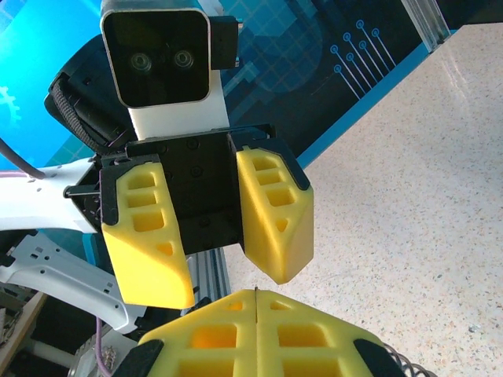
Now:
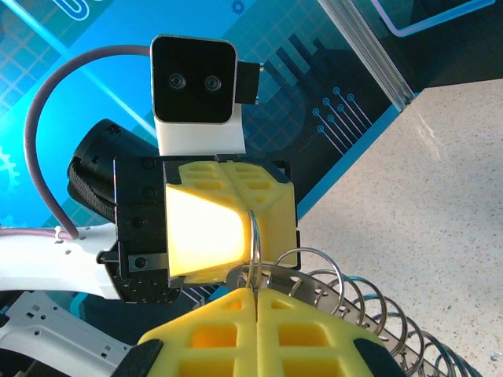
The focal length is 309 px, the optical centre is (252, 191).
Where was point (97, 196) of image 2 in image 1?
moved
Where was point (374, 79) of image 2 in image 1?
[406, 11]
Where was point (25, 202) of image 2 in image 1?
[29, 137]
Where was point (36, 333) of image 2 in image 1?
[42, 272]
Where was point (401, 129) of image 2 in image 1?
[426, 74]
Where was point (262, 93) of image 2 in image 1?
[275, 25]
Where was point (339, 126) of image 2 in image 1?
[359, 66]
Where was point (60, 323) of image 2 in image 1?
[66, 263]
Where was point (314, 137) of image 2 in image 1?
[330, 77]
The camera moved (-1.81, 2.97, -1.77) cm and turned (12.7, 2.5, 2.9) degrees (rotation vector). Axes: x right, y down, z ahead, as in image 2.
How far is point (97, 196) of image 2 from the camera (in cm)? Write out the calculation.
Same point in image 1: it moved, so can't triangulate
Depth by eye ≈ 23.3 cm
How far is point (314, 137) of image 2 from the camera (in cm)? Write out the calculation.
Same point in image 1: (330, 77)
Lens distortion: small
Without the rotation = (330, 77) rotated by (-12.7, -2.5, -2.9) degrees = (308, 148)
Parallax in y = 148 − 137 = 11 px
Pixels from centre = 148 − 191 = -43 px
Depth = (focal length × move down − pixels from centre × move ahead) ÷ parallax = (309 × 2.97 − (-43) × (-1.77)) ÷ 11 = (917.73 − 76.11) ÷ 11 = 841.62 ÷ 11 = 76.5 cm
